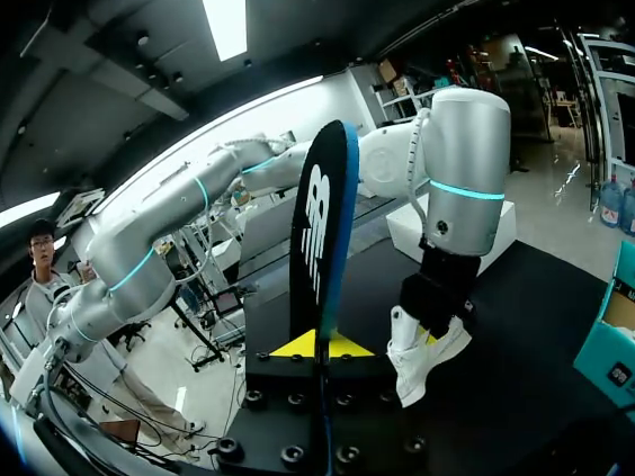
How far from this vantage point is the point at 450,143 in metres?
0.207

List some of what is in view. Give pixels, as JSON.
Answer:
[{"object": "insole", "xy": [318, 226]}]

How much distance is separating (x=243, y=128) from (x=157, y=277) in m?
4.615

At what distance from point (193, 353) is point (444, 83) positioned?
470.0 cm

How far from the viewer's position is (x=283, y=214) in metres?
2.146

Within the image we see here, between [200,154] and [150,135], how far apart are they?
1.319 m

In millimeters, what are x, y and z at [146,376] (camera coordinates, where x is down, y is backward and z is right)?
(1664, -1950, -2103)

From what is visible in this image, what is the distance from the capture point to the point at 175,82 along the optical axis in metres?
2.788

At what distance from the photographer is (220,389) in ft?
4.998

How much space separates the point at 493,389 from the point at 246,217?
4119mm

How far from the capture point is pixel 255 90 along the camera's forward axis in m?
3.964

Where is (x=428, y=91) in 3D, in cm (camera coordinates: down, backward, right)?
(-235.4, -294.7, 174.5)

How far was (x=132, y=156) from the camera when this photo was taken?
12.056ft

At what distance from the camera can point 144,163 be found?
3774mm

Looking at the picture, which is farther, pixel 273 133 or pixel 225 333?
pixel 273 133

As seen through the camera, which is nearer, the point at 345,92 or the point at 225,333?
the point at 225,333

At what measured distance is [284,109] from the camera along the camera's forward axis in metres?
4.247

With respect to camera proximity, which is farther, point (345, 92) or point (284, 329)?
point (345, 92)
